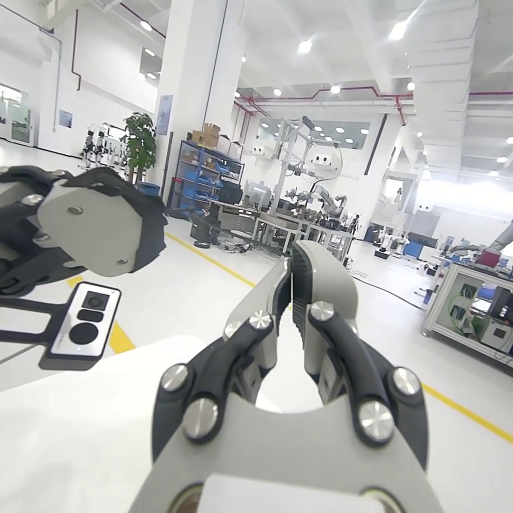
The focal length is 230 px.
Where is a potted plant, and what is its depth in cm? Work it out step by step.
Location: (140, 139)
Endpoints: (138, 112), (143, 173)
Span in pixels = √((143 - 138)² + (173 - 112)²) = 61 px
True span ≈ 121.1 cm
Distance = focal length × true span / span in pixels = 230 × 121.1 / 61 = 456.6 cm
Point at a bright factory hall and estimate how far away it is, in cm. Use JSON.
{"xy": [416, 150], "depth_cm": 655.0}
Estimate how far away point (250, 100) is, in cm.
656.6
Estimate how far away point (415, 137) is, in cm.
638.1
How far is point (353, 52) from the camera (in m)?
4.729
